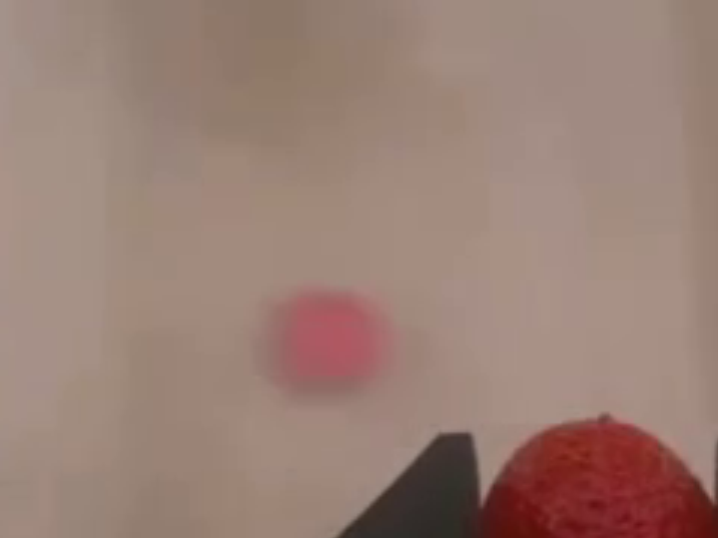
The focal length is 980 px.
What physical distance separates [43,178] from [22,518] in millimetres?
96

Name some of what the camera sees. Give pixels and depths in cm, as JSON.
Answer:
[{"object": "red strawberry", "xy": [602, 515], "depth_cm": 8.5}]

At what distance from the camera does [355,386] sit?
0.977 ft

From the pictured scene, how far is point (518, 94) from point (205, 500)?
0.165 meters

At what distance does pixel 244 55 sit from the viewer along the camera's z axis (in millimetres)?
316

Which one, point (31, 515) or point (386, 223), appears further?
point (386, 223)

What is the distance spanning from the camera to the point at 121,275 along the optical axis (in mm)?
294

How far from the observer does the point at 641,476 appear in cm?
8.8

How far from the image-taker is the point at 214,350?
0.294 metres

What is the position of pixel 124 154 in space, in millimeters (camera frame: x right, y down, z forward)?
(-68, -33, 302)

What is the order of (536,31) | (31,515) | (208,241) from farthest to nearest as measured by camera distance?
1. (536,31)
2. (208,241)
3. (31,515)

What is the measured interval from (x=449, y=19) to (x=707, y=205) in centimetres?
11.0

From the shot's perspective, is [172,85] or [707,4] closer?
[172,85]

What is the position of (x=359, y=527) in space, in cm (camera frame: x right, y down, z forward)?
(0.0, 2.1, 8.0)

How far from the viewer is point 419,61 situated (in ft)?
1.068

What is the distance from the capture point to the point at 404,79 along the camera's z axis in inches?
12.73

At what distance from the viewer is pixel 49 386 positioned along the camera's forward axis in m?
0.284

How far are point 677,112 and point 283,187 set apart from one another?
0.142 metres
